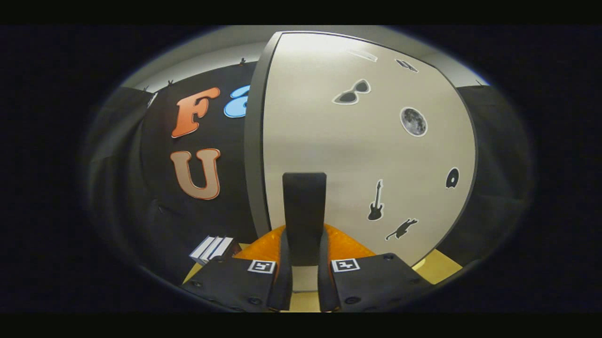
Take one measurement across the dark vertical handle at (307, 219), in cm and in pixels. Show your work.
Actual size ~ 3.0 cm
Edge pixels: (285, 219), (323, 219)
Size in pixels = 323 - 285 = 38 px
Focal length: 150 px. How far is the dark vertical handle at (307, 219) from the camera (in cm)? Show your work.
Distance from the camera = focal length * actual size / size in pixels = 150 * 3.0 / 38 = 11.8 cm
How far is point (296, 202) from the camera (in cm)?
11.3
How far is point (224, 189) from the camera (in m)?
0.608
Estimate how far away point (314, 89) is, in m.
0.137
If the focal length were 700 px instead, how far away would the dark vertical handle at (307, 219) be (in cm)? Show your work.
Distance from the camera = focal length * actual size / size in pixels = 700 * 3.0 / 38 = 55.3 cm
